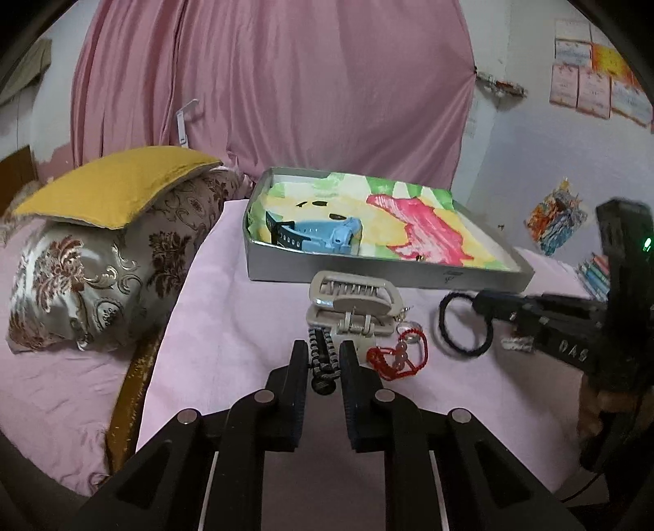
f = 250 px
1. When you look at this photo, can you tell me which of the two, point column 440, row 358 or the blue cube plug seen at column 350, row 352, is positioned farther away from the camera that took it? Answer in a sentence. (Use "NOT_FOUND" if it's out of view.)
NOT_FOUND
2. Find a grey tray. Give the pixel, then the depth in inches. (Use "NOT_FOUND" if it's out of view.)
column 395, row 267, 8.0 inches
